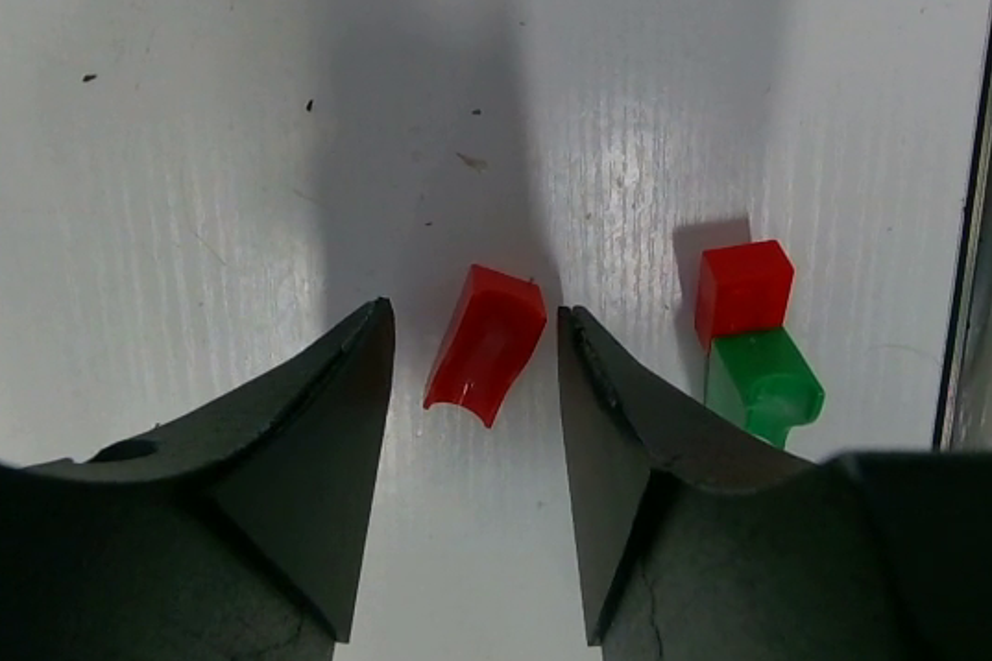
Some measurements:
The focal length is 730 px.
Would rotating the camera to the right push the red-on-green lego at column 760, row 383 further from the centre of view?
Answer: No.
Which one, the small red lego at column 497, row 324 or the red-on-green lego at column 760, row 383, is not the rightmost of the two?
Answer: The small red lego.
